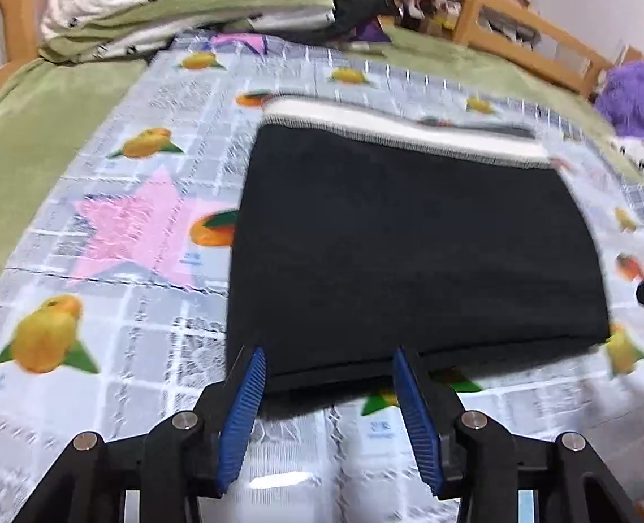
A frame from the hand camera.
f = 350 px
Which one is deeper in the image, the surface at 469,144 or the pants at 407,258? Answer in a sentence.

It would be the surface at 469,144.

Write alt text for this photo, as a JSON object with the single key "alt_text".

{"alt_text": "A black garment with a white band lies on a fruit-patterned cloth in front of a robot gripper."}

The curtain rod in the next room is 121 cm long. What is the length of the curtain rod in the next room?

The curtain rod in the next room is 121 cm long.

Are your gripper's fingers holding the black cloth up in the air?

No, it's lying flat.

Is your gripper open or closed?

Open

